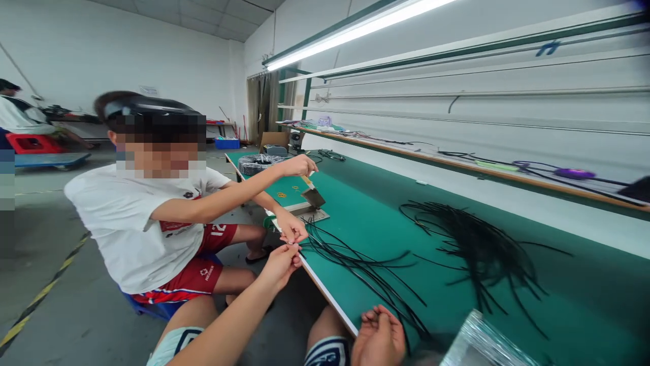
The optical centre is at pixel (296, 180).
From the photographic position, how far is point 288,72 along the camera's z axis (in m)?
2.305

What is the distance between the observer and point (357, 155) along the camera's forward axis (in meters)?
1.849

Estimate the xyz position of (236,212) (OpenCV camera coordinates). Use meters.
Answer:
(-0.701, 0.503, 1.857)

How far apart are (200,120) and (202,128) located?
0.031m

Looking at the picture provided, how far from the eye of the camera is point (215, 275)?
656 mm

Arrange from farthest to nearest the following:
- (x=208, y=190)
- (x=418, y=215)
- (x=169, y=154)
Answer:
(x=418, y=215) → (x=208, y=190) → (x=169, y=154)

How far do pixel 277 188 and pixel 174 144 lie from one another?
0.559 meters

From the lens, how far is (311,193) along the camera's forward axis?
0.627 m

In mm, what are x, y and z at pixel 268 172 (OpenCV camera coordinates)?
(-83, -29, 463)

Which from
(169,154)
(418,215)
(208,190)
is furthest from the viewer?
(418,215)

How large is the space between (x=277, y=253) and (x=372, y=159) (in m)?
1.729

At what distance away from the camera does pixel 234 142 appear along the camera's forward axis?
4867 millimetres

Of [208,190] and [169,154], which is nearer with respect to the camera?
[169,154]

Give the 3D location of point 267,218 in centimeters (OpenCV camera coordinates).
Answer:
(-12.1, 21.4, 65.6)

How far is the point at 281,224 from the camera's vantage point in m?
0.480

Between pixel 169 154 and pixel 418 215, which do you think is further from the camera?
pixel 418 215

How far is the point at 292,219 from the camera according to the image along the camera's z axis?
485 millimetres

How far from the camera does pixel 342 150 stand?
200.0 cm

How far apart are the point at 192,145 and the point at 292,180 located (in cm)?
57.3

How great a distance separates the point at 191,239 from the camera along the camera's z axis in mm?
731

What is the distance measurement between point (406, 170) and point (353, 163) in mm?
516

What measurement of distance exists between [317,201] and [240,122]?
5258 mm

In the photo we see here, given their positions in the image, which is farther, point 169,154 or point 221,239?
point 221,239
